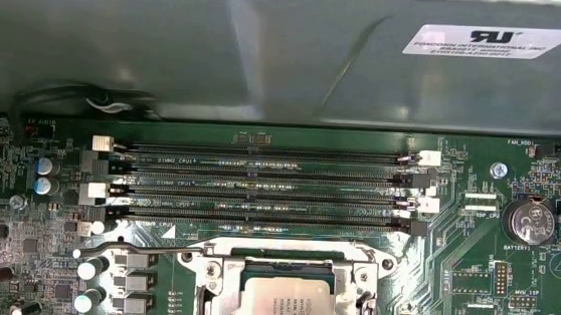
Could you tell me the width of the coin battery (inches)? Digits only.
0.9
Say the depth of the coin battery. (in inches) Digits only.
7.2
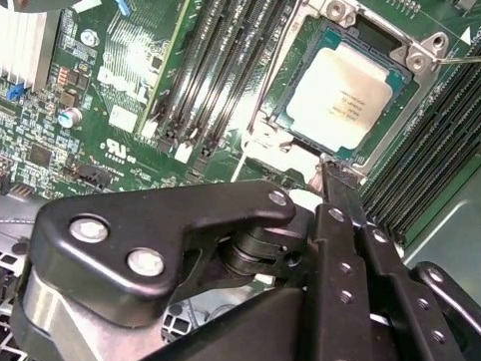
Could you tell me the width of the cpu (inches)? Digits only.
1.7
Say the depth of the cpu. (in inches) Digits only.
7.7
